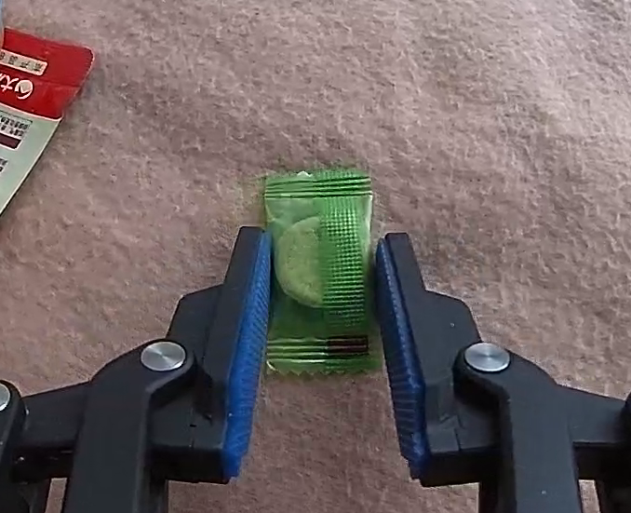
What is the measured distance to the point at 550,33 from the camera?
14.6cm

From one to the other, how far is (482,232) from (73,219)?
96mm

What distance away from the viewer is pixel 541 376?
7.9 cm

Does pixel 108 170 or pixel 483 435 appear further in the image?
pixel 108 170

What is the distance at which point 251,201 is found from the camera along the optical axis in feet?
0.431

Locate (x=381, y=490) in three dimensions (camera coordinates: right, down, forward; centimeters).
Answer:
(1.3, 5.0, 11.4)

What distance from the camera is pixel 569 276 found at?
12.7cm

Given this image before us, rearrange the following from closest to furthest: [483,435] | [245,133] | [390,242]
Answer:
[483,435]
[390,242]
[245,133]

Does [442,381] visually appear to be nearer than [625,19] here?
Yes

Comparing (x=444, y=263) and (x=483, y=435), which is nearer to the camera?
(x=483, y=435)

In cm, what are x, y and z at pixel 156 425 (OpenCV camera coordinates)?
(-2.1, 2.4, 7.5)

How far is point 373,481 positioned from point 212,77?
103 millimetres

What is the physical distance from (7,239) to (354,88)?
0.094 m

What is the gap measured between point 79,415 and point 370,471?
63 millimetres

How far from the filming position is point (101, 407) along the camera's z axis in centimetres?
7.2

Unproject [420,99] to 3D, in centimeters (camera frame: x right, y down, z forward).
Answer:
(2.7, -3.9, 13.9)

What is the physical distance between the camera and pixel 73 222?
0.420ft

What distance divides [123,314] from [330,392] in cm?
4.8

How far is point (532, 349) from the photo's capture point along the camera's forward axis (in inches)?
4.80

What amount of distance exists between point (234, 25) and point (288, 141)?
3.8 centimetres

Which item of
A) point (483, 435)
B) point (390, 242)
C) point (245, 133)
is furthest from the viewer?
point (245, 133)

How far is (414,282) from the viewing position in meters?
0.102

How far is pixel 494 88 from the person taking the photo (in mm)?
139
